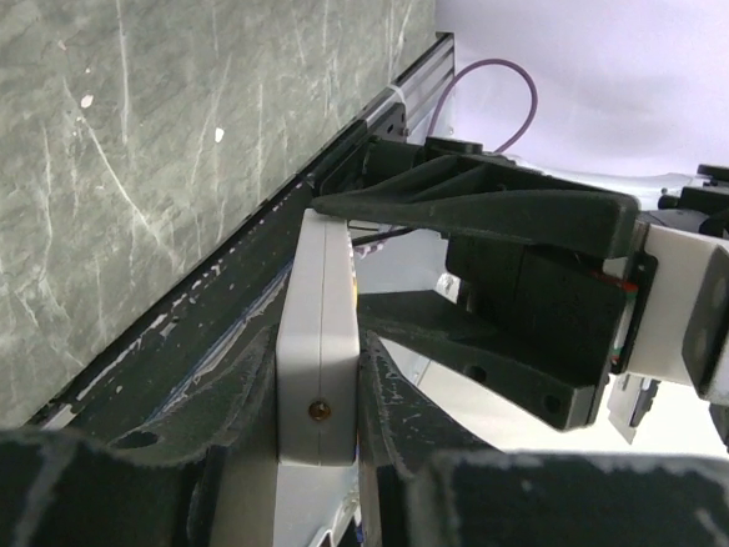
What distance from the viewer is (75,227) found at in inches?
11.36

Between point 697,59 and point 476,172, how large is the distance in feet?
1.848

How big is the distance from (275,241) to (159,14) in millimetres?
206

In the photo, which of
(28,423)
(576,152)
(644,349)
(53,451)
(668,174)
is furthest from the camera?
(576,152)

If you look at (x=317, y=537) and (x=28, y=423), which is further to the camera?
(x=317, y=537)

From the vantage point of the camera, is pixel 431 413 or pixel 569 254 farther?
pixel 569 254

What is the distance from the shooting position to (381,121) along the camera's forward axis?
23.26 inches

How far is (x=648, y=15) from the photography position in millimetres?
635

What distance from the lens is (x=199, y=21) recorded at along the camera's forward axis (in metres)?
0.334

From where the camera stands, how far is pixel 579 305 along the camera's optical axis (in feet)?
0.691

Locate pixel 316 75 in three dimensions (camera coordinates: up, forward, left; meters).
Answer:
(0.172, 0.468, 0.042)

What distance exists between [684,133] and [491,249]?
1.950 feet

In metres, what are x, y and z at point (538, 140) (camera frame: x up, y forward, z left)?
(0.192, 0.786, -0.251)

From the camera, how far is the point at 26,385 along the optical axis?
0.283 metres

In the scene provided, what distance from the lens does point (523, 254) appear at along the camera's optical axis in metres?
0.229

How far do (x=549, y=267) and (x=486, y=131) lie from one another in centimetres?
64.1

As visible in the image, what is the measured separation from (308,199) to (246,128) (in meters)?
0.113

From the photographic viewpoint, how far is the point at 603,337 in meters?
0.204

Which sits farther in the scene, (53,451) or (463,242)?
(463,242)

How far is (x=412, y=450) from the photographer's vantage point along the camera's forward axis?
7.2 cm

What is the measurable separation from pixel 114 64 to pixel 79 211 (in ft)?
0.271

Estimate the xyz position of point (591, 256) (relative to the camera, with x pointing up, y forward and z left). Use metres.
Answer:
(0.006, 0.209, -0.087)

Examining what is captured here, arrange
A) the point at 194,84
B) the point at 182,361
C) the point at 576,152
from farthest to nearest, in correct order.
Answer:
the point at 576,152 → the point at 182,361 → the point at 194,84
